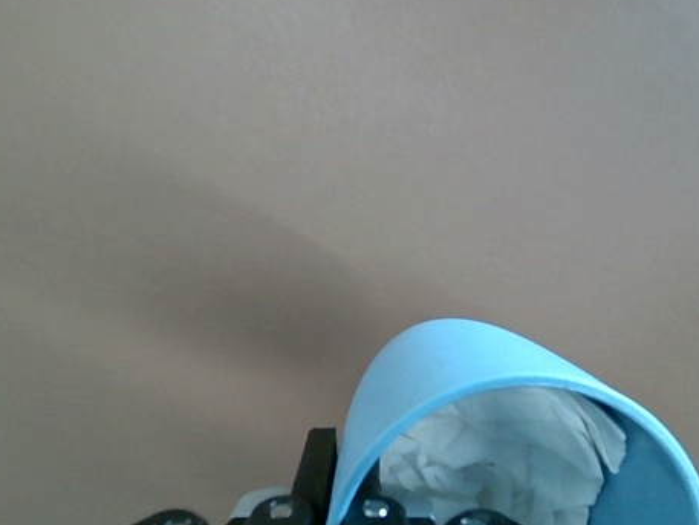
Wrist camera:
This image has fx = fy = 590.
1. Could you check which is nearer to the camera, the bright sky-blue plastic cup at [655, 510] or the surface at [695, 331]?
The bright sky-blue plastic cup at [655, 510], it seems.
